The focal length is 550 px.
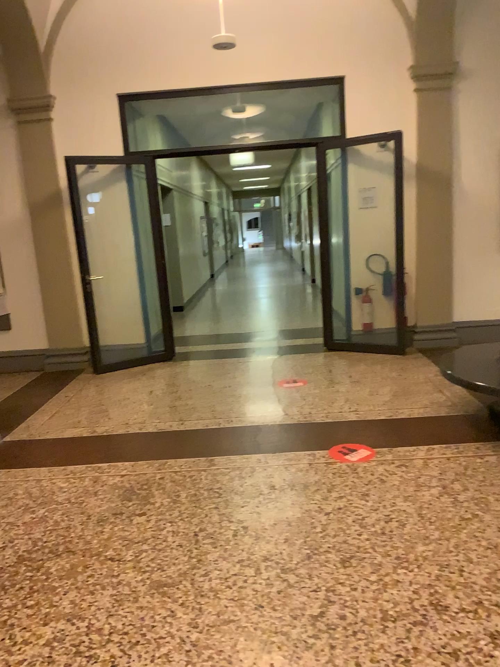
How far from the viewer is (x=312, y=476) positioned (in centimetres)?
327

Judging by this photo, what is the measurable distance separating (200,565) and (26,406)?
310 cm

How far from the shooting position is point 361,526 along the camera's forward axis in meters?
2.70

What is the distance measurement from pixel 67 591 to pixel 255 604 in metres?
0.81

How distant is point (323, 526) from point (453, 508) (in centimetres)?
68

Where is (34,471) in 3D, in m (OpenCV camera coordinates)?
(-1.39, 0.94, 3.58)

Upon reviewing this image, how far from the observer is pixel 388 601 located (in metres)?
2.16

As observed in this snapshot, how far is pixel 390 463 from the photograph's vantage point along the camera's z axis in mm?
3361

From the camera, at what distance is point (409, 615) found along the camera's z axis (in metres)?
2.08

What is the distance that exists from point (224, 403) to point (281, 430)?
793 mm

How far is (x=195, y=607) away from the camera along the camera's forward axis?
220cm

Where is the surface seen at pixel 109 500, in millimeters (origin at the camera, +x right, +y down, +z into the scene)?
(-791, 986, 3133)

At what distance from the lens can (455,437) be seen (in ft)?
12.0

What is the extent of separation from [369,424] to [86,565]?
222cm

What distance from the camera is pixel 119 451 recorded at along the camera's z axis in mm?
3834

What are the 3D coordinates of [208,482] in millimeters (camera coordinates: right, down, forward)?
(-242, 928, 3293)

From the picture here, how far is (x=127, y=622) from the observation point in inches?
84.3
